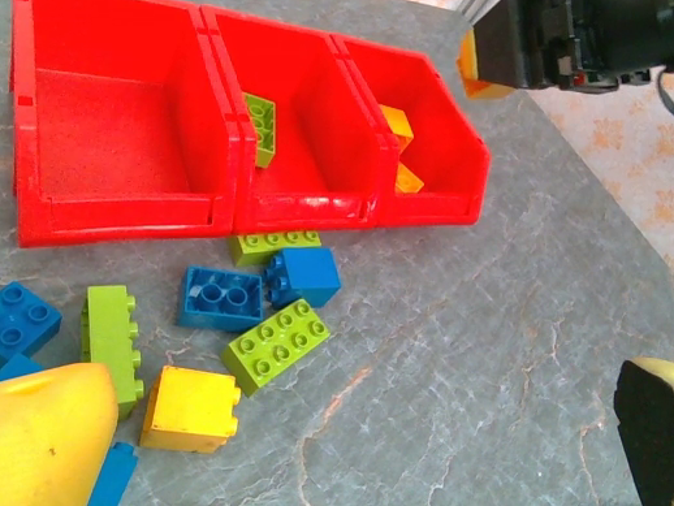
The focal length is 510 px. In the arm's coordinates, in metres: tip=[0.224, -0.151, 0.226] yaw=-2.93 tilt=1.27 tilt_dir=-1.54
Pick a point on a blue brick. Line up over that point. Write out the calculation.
Blue brick: pixel (13, 323)
Going straight down, the gripper lands: below the picture
Gap right in the picture ~ -0.086 m
Gap up in the picture ~ 0.089 m
Picture right, in the arm's axes = (cos(yaw), sin(yaw)) = (cos(-2.93), sin(-2.93)) = (-0.978, -0.210)
Picture up, in the arm's axes = (-sin(yaw), cos(yaw)) = (0.210, -0.978)
Move = gap right * picture right + gap up * picture up = -0.086 * (-0.978, -0.210) + 0.089 * (0.210, -0.978) = (0.103, -0.069) m
New position = tip + move = (0.224, -0.151) + (0.103, -0.069) = (0.327, -0.220) m
Length of the move = sqrt(0.103**2 + (-0.069)**2) = 0.124 m
Lined up already (within 0.02 m)? 0.124 >= 0.02, so no
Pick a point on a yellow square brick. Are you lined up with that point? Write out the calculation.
Yellow square brick: pixel (189, 418)
Going straight down, the gripper lands: below the picture
Gap right in the picture ~ 0.006 m
Gap up in the picture ~ 0.057 m
Picture right, in the arm's axes = (cos(yaw), sin(yaw)) = (cos(-2.93), sin(-2.93)) = (-0.978, -0.210)
Picture up, in the arm's axes = (-sin(yaw), cos(yaw)) = (0.210, -0.978)
Move = gap right * picture right + gap up * picture up = 0.006 * (-0.978, -0.210) + 0.057 * (0.210, -0.978) = (0.006, -0.057) m
New position = tip + move = (0.224, -0.151) + (0.006, -0.057) = (0.230, -0.208) m
Length of the move = sqrt(0.006**2 + (-0.057)**2) = 0.057 m
Lined up (within 0.02 m)? 0.057 >= 0.02, so no
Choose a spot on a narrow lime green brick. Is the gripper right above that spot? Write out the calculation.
Narrow lime green brick: pixel (253, 249)
Going straight down, the gripper lands: below the picture
Gap right in the picture ~ 0.025 m
Gap up in the picture ~ 0.179 m
Picture right, in the arm's axes = (cos(yaw), sin(yaw)) = (cos(-2.93), sin(-2.93)) = (-0.978, -0.210)
Picture up, in the arm's axes = (-sin(yaw), cos(yaw)) = (0.210, -0.978)
Move = gap right * picture right + gap up * picture up = 0.025 * (-0.978, -0.210) + 0.179 * (0.210, -0.978) = (0.013, -0.180) m
New position = tip + move = (0.224, -0.151) + (0.013, -0.180) = (0.237, -0.331) m
Length of the move = sqrt(0.013**2 + (-0.180)**2) = 0.180 m
Lined up (within 0.02 m)? 0.180 >= 0.02, so no
